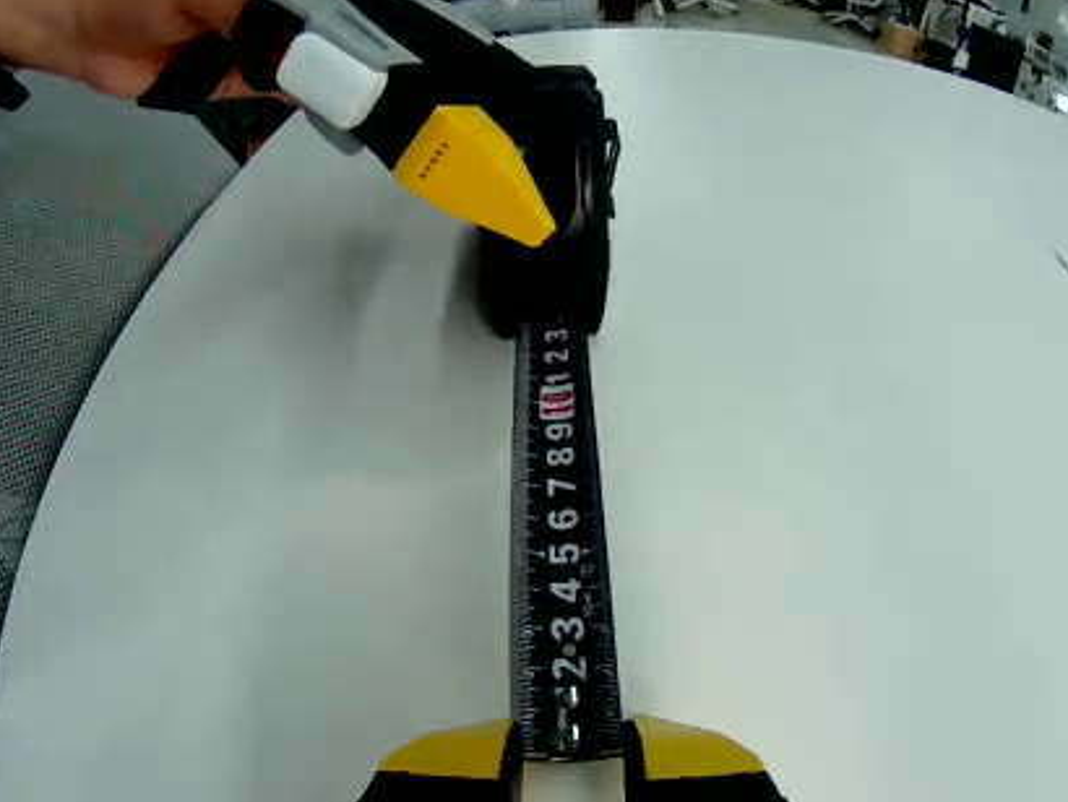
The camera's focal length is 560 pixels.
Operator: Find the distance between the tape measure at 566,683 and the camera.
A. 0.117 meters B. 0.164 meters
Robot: A
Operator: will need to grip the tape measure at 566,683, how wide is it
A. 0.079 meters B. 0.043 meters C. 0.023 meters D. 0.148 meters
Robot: C
